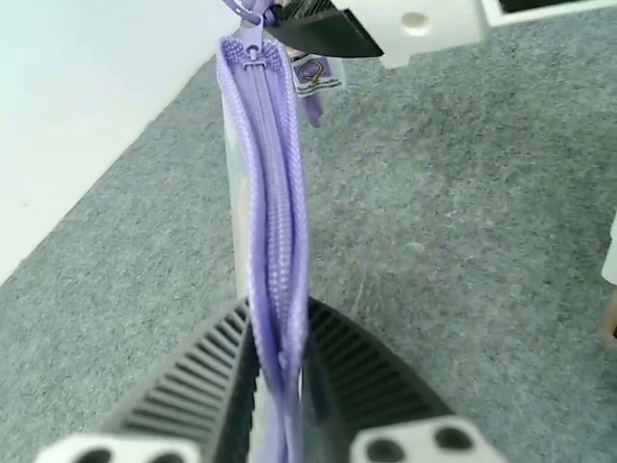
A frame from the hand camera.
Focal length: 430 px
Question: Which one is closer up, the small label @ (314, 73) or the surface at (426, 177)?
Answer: Pretty sure it's the small label @ (314, 73).

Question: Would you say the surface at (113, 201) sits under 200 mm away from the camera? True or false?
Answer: False.

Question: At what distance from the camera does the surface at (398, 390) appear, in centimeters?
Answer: The camera is 8.9 cm from the surface at (398, 390).

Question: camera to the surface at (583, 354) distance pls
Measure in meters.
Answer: It's roughly 0.244 m from the lens.

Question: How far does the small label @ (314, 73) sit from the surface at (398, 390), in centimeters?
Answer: Best guess: 18.4 cm.

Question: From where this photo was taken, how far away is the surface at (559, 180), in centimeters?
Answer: Close to 30.5 cm.

